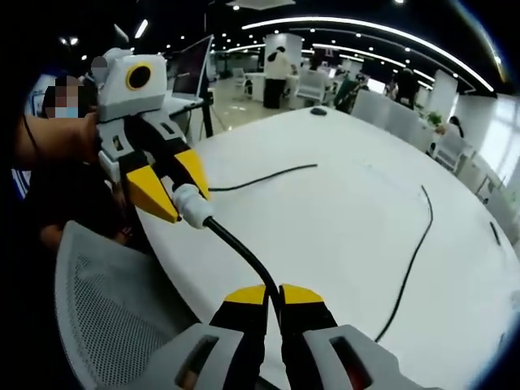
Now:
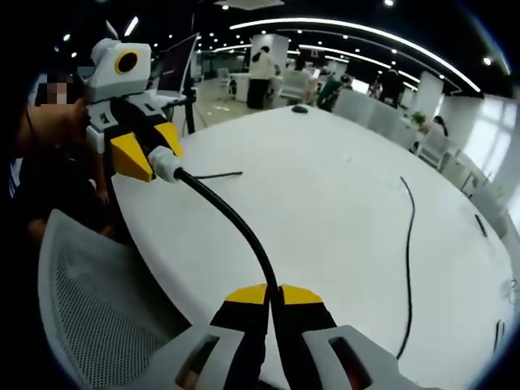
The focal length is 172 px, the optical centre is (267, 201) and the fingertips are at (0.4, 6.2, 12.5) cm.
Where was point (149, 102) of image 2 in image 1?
[167, 120]
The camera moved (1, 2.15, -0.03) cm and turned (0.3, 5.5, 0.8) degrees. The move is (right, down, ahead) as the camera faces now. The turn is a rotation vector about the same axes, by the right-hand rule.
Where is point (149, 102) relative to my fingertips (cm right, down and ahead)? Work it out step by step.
In image 1: (167, 120)
Lens distortion: too large to triangulate
Depth ≈ 13.8 cm
Right of the camera ≈ -13.5 cm
Down from the camera ≈ -11.3 cm
From the fingertips = (right, down, depth) - fingertips = (-13.5, -11.3, 13.8) - (0.4, 6.2, 12.5) = (-13.9, -17.5, 1.3) cm
If I closed now, would that point be between the fingertips? no
